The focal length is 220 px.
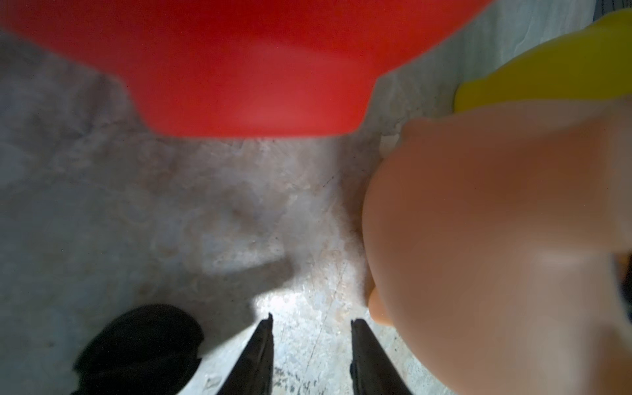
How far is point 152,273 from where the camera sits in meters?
0.077

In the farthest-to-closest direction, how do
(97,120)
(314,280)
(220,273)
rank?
(314,280), (220,273), (97,120)

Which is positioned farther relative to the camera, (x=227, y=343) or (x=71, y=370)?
(x=227, y=343)

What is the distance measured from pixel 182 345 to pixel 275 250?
0.155ft

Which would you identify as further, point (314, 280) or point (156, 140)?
point (314, 280)

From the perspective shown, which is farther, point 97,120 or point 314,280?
point 314,280

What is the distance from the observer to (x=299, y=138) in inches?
3.96

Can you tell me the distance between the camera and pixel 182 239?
0.265 ft

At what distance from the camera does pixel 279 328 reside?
11.1cm

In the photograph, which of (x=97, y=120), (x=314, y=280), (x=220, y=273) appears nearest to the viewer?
(x=97, y=120)

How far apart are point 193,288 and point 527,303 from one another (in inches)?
4.25

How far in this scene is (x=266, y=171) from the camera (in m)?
0.094

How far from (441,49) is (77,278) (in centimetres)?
21.6

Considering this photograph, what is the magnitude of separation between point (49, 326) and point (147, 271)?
0.027m

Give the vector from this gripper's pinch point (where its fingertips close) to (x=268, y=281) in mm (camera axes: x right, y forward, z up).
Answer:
(-20, 8, 16)

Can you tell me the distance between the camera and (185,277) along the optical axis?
0.273 feet

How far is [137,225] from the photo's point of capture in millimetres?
73

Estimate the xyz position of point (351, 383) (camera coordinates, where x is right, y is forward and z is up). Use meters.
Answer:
(0.027, 0.151, -0.116)

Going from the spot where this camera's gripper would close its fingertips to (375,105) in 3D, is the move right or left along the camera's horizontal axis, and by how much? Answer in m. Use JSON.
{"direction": "right", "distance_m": 0.036}

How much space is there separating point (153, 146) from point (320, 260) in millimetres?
87

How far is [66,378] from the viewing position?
0.226 ft

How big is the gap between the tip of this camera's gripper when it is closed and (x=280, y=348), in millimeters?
31

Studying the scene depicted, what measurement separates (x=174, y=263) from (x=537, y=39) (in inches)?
15.47

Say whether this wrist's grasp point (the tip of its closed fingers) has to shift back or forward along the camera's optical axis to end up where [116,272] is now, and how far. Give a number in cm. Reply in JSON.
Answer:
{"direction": "back", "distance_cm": 2.4}

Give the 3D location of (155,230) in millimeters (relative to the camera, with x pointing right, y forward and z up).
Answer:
(-53, 76, -9)

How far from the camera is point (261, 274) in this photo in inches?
3.96

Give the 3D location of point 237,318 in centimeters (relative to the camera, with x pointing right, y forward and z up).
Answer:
(-3.2, 9.7, -4.8)
